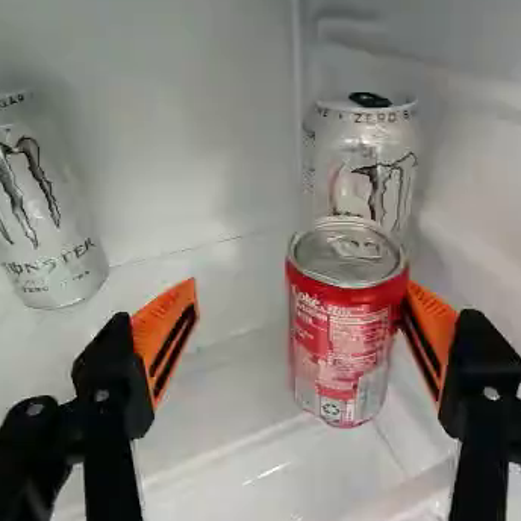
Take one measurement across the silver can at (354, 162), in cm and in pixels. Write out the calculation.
True span ~ 5.9 cm
Opposite edges: (304, 155), (416, 172)
Apparent span = sqrt((416 - 304)**2 + (172 - 155)**2) = 113 px
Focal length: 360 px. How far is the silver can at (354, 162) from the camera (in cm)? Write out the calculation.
Distance from the camera = focal length * true span / apparent span = 360 * 5.9 / 113 = 18.8 cm
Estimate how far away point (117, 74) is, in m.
0.269
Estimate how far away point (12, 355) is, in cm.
33.4
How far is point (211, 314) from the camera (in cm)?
39.3
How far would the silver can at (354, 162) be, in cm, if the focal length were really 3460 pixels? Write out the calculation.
Distance from the camera = focal length * true span / apparent span = 3460 * 5.9 / 113 = 180.7 cm
